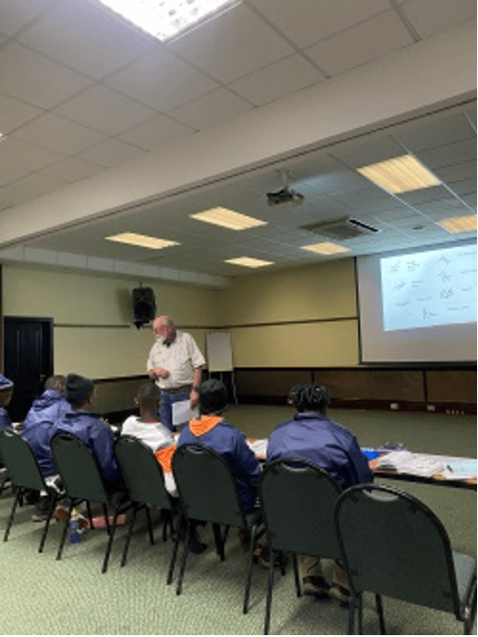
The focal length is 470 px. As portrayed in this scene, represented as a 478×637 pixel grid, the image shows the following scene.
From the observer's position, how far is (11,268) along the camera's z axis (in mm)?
7109

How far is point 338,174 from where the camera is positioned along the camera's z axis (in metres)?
4.43

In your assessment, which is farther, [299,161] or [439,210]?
[439,210]

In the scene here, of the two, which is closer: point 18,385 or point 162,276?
point 18,385

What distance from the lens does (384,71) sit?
2.77 metres

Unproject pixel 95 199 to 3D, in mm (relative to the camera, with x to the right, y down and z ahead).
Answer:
(-1333, -1109, 4395)

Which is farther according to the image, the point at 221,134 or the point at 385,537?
the point at 221,134

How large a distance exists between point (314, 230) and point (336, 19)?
13.2 ft

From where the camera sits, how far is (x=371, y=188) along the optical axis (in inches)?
190

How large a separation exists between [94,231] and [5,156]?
2.20m

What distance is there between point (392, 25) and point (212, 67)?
101 centimetres

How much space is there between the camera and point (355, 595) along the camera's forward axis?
180 centimetres

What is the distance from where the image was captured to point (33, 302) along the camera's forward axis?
24.2 feet

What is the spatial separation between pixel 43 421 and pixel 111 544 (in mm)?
1041

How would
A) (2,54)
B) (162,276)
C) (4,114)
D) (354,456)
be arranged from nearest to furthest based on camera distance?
(354,456) < (2,54) < (4,114) < (162,276)

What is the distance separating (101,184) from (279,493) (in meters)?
3.38

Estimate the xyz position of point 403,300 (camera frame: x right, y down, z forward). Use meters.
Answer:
(0.89, -0.10, 2.54)

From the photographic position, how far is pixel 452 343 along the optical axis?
7273 mm

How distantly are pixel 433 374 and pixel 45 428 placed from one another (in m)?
6.51

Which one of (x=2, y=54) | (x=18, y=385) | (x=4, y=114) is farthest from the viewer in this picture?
(x=18, y=385)

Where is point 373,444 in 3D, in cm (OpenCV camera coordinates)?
(163, 152, 571)

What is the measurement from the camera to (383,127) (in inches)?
114

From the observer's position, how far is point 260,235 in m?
6.67
